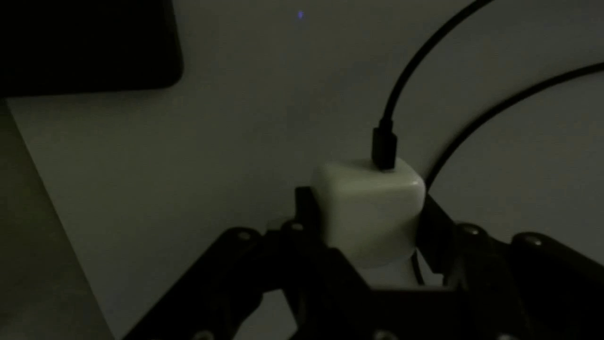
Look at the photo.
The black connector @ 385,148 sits 138 mm from the camera.
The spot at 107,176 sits 215 mm from the camera.
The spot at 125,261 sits 238 mm from the camera.
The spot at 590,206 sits 195 mm from the camera.
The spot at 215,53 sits 182 mm from the camera.
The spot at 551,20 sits 161 mm from the camera.
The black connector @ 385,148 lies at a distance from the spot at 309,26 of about 78 mm.
